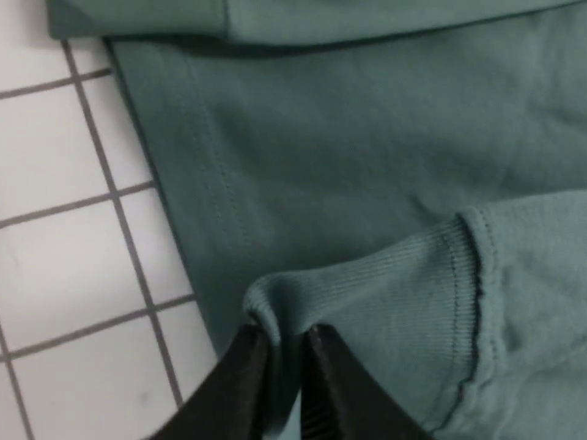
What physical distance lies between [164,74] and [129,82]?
11 millimetres

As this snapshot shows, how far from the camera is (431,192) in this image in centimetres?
18.7

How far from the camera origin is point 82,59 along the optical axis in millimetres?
178

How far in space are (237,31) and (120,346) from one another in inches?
4.21

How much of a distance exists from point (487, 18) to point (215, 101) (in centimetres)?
9.7

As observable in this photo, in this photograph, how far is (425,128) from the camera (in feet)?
0.614

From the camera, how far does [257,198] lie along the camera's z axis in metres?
0.180

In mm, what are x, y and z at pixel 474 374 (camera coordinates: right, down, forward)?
(56, 48, 173)

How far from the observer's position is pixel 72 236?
172 mm

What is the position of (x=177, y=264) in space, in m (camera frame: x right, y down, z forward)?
(-0.038, 0.015, 0.180)

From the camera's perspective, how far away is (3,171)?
0.558 ft

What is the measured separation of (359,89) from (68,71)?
0.095 meters

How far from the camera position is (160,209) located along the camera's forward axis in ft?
0.592

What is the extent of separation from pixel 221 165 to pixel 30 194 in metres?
0.060

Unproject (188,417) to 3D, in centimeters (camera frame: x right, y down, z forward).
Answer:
(-1.5, 2.8, 7.8)

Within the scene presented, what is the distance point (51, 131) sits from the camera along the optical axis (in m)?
0.174

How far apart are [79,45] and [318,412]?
0.144 metres

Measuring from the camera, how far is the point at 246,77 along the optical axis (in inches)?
7.18
